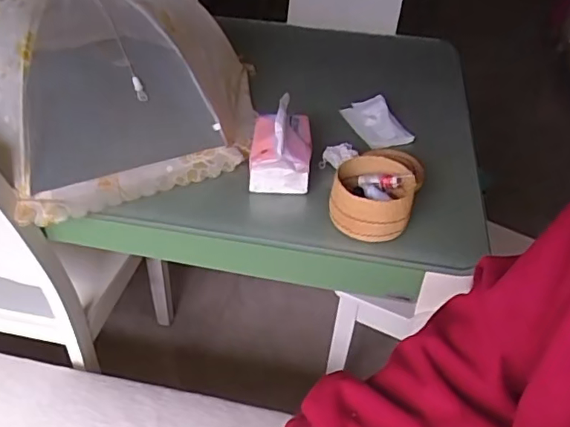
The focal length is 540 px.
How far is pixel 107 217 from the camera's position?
77.4 cm

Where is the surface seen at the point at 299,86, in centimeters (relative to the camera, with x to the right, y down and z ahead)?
(3.3, -28.4, 120.5)

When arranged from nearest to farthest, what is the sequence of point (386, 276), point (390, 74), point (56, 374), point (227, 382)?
point (386, 276) < point (56, 374) < point (390, 74) < point (227, 382)

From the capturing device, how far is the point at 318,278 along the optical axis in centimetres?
79.0

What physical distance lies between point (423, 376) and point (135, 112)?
83.4 cm

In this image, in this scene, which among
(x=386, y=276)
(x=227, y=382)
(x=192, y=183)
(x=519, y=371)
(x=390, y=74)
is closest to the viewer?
(x=519, y=371)

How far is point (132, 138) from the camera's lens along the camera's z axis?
110.4cm

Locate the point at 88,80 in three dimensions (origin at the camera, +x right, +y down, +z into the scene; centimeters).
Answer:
(-36.7, -24.8, 99.8)

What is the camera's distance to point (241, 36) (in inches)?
50.81

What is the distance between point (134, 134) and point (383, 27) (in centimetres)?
123.4

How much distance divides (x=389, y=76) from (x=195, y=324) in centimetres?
86.4

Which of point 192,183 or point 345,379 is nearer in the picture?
point 345,379

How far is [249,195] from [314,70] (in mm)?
521

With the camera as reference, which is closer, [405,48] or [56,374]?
[56,374]

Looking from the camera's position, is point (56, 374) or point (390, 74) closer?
point (56, 374)

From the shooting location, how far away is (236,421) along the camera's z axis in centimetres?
91.4

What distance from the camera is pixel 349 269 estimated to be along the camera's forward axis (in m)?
0.764

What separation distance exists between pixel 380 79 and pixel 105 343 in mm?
993

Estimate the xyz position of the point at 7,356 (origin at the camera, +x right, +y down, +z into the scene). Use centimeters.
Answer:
(-52.2, 26.7, 100.4)

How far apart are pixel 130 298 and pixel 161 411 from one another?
1.944 ft

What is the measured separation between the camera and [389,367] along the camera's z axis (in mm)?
417

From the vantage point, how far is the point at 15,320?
1054 mm

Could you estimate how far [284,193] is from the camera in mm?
819
